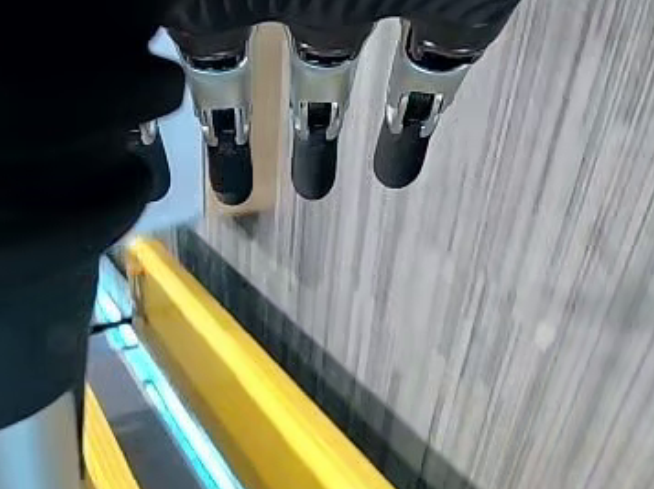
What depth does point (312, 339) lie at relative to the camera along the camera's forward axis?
1161mm

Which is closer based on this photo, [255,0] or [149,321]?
[255,0]

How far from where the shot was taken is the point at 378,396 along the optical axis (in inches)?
40.63

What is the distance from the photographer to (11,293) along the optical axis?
0.196ft

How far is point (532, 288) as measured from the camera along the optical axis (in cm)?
72.5

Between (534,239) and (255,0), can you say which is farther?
(534,239)

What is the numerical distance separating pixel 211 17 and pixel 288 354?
119.6 cm

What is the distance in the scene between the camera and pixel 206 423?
1.211m

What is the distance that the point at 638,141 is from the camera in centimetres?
58.9

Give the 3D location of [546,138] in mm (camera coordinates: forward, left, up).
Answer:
(659, -238, 115)

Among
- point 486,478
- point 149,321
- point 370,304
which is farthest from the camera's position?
point 149,321

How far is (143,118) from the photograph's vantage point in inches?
2.56

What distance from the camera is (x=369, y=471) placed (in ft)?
2.619

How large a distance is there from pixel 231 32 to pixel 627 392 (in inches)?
26.66

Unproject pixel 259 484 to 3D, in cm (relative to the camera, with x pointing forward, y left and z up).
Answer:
(104.3, 12.6, -44.4)

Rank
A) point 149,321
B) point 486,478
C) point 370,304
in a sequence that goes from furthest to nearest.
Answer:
point 149,321 > point 370,304 > point 486,478

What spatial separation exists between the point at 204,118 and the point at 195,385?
112.5 centimetres

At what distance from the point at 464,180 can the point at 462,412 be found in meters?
0.353

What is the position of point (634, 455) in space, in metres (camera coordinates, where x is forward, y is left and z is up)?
(0.669, -0.344, -0.238)

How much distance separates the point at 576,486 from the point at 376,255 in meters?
0.419

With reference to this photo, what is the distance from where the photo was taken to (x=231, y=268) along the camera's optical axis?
53.32 inches

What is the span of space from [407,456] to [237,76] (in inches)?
38.09

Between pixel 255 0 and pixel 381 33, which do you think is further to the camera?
pixel 381 33
